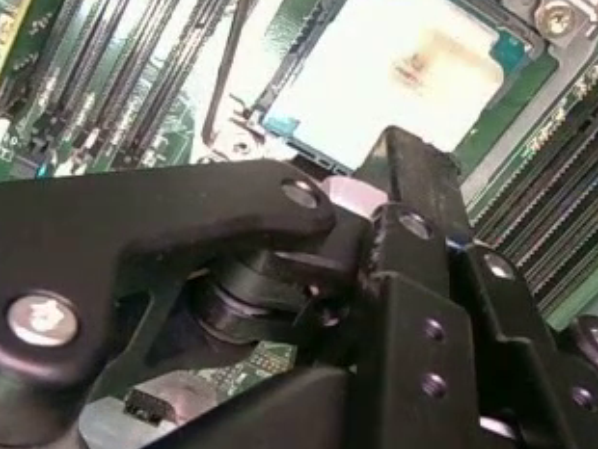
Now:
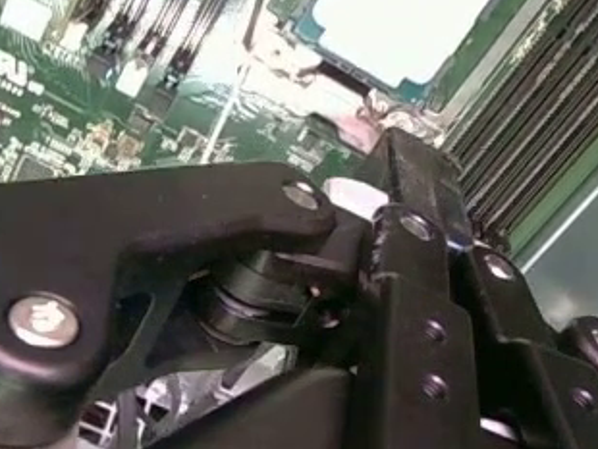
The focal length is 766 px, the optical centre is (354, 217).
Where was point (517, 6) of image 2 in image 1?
[532, 93]
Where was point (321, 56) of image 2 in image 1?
[295, 150]
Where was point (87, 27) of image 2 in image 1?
[10, 122]
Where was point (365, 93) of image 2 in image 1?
hidden
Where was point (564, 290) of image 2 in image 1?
hidden
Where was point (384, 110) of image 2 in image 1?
hidden
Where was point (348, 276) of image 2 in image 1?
on the gripper
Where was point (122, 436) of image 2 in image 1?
out of view
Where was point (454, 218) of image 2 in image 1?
on the gripper
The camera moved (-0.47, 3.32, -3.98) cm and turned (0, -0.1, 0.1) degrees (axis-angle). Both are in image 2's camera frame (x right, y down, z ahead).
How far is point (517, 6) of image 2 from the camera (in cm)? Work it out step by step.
Same point in image 1: (532, 93)
Lens distortion: small
Without the rotation = (532, 93) rotated by (0, 0.1, -0.1) degrees = (533, 93)
Disparity in y = 93 - 6 = 87 px
Pixels from centre = 93 - 217 = -124 px
Depth = (focal length · move down - pixels from centre · move ahead) / disparity = (766 · 3.32 - (-124) · (-3.98)) / 87 = (2543.12 - 493.52) / 87 = 2049.6 / 87 = 23.6 cm
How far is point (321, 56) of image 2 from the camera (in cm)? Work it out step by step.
Same point in image 1: (295, 150)
Lens distortion: small
Without the rotation = (295, 150) rotated by (0, 0.1, -0.1) degrees = (296, 150)
Disparity in y = 150 - 56 = 94 px
Pixels from centre = 150 - 217 = -67 px
Depth = (focal length · move down - pixels from centre · move ahead) / disparity = (766 · 3.32 - (-67) · (-3.98)) / 94 = (2543.12 - 266.66) / 94 = 2276.46 / 94 = 24.2 cm
